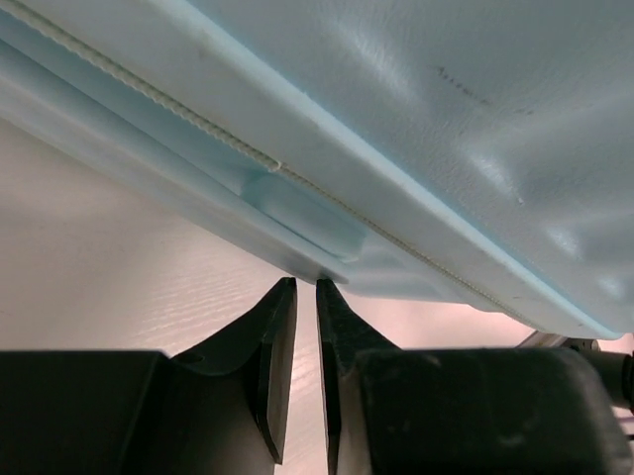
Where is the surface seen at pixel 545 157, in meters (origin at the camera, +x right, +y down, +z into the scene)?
(0.041, -0.016, 0.070)

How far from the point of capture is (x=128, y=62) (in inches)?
2.37

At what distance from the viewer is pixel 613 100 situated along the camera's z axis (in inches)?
2.25

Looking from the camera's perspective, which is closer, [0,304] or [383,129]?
[383,129]

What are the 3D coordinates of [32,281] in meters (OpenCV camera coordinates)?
(-0.114, 0.015, 0.152)

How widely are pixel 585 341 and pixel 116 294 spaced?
23.27 inches

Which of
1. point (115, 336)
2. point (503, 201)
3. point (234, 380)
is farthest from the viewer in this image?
point (115, 336)

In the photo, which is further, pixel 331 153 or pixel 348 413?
pixel 331 153

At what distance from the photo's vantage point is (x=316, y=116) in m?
0.065

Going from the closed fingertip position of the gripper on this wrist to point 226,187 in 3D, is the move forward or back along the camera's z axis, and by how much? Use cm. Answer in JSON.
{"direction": "back", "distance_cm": 3.2}

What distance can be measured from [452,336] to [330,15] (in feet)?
1.061

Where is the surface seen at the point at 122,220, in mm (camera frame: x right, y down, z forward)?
(-89, -10, 175)

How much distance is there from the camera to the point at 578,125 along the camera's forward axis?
0.206 feet

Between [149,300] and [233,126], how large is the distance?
0.136 m

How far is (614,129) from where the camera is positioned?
6.2 centimetres

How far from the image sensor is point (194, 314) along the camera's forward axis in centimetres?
19.3

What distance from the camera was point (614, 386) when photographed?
1.409 feet

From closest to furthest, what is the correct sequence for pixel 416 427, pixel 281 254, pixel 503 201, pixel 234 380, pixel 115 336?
pixel 416 427, pixel 234 380, pixel 503 201, pixel 281 254, pixel 115 336

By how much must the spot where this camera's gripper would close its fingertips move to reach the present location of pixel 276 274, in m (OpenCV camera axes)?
(-0.019, 0.002, 0.076)

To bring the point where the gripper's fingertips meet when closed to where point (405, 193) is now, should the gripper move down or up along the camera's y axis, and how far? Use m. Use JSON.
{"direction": "up", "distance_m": 0.026}

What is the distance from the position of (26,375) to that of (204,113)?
0.161 feet

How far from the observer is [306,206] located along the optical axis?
117mm

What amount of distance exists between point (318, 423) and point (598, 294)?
0.178 metres

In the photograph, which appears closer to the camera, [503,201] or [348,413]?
[348,413]

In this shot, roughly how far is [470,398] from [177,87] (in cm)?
6.1

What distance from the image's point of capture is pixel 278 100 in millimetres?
62

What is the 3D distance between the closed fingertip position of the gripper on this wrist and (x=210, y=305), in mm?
72
